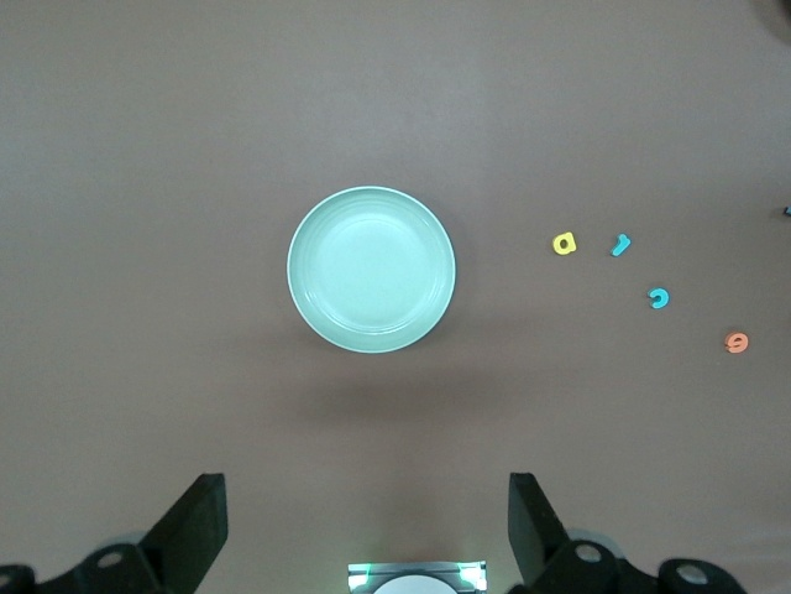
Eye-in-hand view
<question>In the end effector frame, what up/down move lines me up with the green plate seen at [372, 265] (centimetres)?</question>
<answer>7.0 cm up</answer>
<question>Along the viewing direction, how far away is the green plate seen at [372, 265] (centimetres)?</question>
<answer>58.4 cm</answer>
